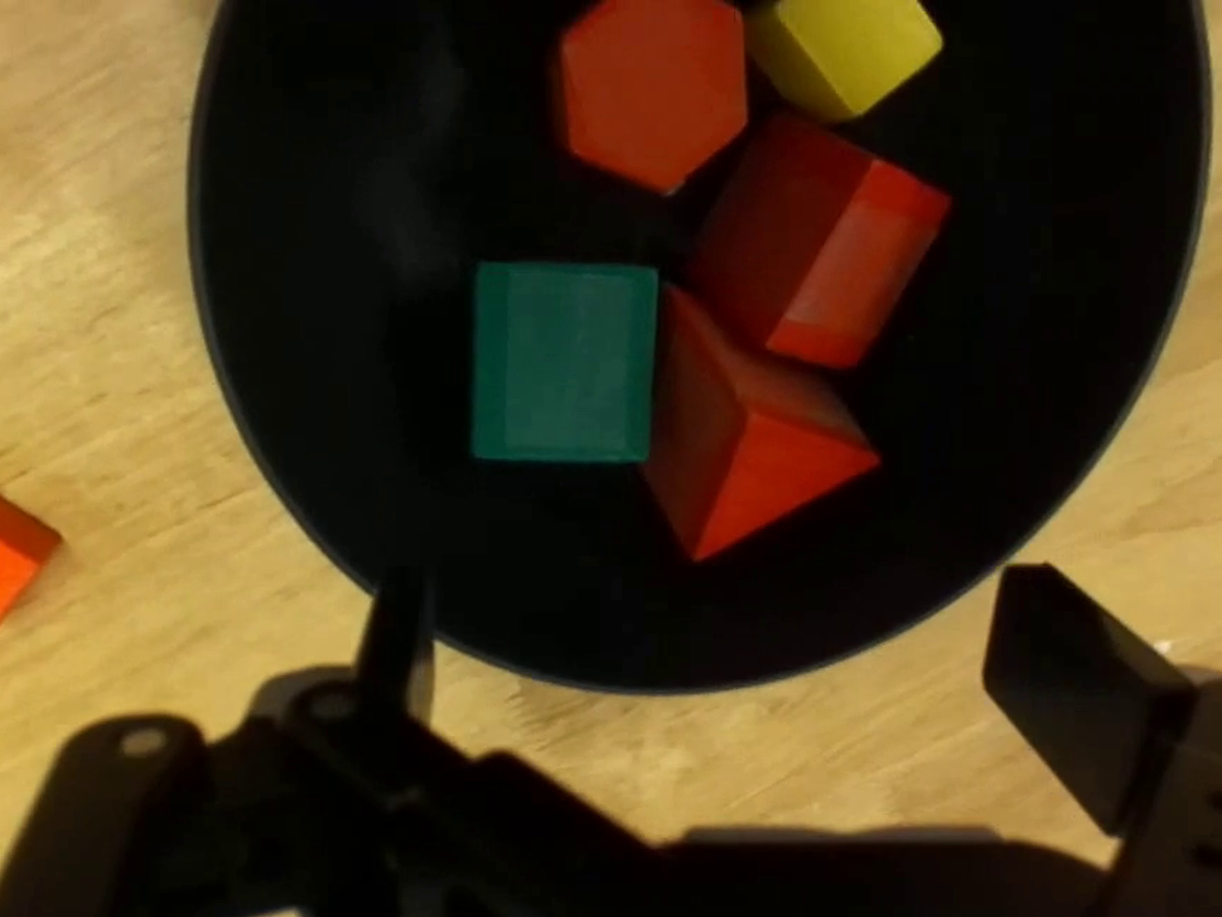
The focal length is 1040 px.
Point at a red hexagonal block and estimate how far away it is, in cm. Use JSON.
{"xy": [652, 89], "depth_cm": 19.4}
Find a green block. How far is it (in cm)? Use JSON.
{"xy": [562, 361], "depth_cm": 21.1}
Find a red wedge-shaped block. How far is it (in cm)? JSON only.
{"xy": [758, 440], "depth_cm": 20.2}
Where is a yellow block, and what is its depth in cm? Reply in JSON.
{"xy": [852, 51], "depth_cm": 19.9}
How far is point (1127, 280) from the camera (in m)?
0.195
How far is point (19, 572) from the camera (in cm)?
24.2
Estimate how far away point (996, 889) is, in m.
0.089
